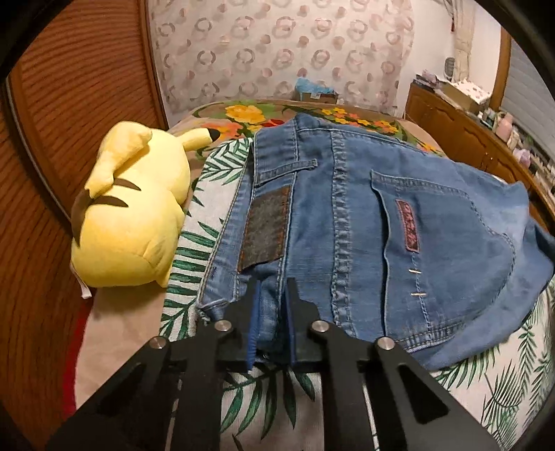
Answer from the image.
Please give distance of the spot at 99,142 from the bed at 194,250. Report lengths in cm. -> 57.6
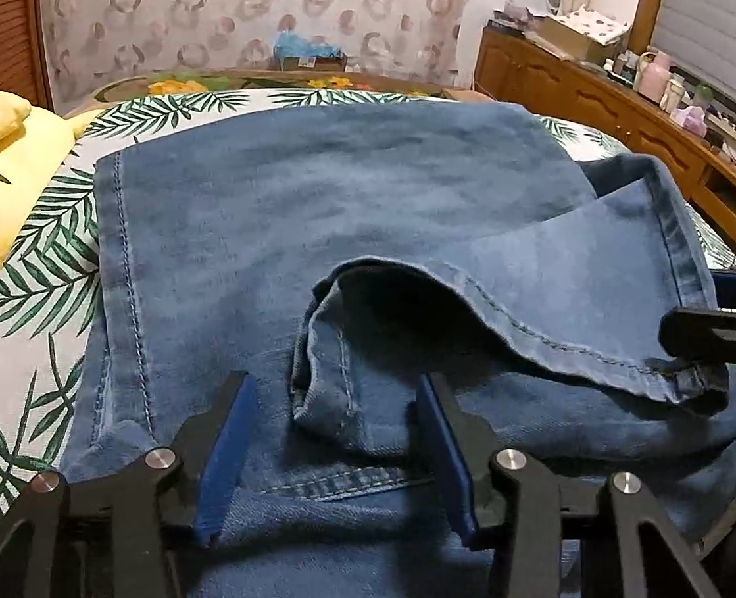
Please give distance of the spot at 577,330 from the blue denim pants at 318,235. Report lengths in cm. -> 10.9
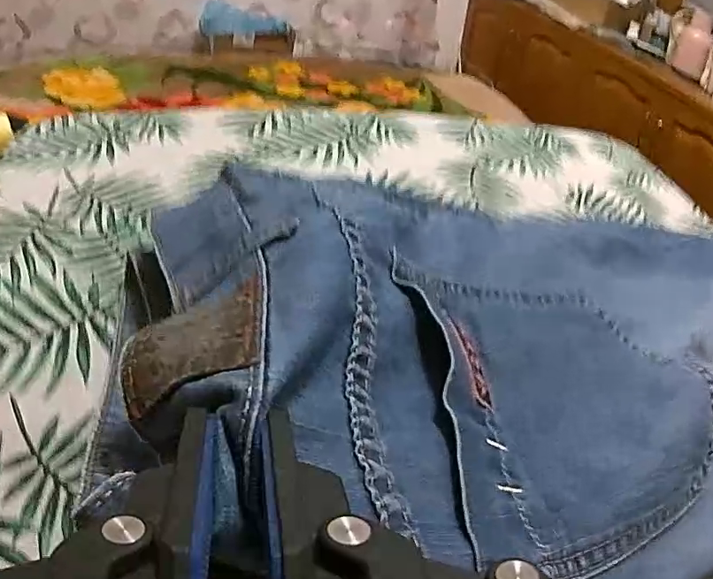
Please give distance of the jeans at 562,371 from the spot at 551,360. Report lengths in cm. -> 0.8
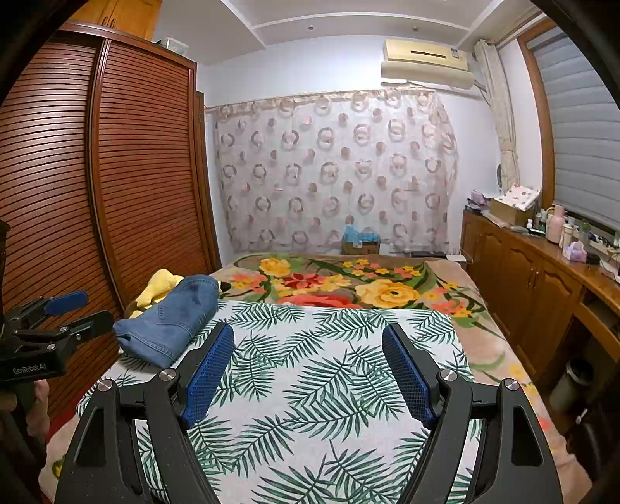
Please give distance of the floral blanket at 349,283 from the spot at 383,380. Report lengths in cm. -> 86.9
